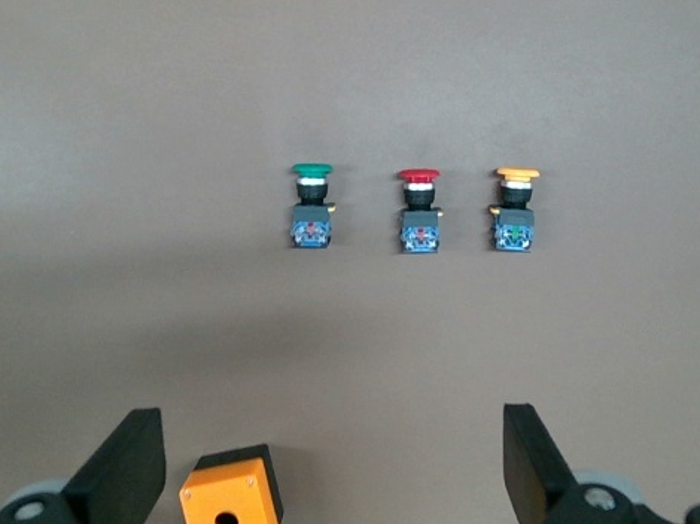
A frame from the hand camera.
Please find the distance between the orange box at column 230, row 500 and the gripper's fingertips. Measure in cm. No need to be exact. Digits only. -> 42
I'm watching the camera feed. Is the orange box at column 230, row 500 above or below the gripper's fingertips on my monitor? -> below
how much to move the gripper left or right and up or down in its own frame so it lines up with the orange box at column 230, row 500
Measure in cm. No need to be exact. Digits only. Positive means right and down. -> -11, 24
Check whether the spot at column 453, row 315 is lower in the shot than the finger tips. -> no
